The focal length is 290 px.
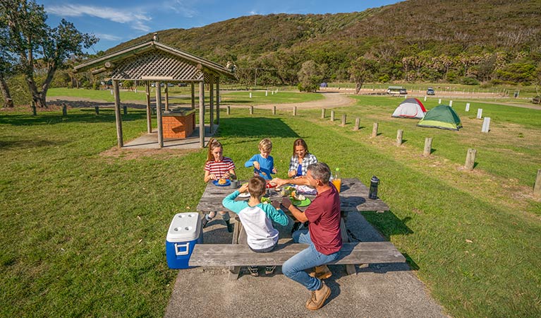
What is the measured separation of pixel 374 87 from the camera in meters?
71.4

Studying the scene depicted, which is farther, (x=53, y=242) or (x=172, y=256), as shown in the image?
(x=53, y=242)

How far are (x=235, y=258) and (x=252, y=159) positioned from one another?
7.55ft

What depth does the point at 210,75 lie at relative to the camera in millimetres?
12391

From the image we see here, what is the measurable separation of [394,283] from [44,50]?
2904cm

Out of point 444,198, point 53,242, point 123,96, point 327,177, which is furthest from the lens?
point 123,96

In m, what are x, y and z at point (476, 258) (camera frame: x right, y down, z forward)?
(3.20, 1.55, 4.49)

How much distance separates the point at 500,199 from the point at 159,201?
8167mm

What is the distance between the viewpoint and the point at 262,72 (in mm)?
77312

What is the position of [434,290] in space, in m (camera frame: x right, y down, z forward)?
(2.12, 1.69, 3.72)

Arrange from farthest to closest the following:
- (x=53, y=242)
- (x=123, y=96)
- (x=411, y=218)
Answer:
1. (x=123, y=96)
2. (x=411, y=218)
3. (x=53, y=242)

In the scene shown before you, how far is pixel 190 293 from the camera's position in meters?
3.55

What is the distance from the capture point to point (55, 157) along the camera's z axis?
9.27m

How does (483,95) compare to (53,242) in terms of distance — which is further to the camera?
(483,95)

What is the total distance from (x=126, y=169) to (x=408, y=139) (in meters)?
12.3

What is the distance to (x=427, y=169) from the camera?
31.2 ft

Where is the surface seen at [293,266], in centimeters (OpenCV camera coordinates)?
(26, 122, 328)

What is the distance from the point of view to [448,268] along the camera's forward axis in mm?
4207

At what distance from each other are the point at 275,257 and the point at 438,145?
1203 centimetres

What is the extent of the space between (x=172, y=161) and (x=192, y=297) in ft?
20.9

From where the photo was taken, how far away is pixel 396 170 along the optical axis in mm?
9070

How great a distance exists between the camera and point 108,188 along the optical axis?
6.95 m
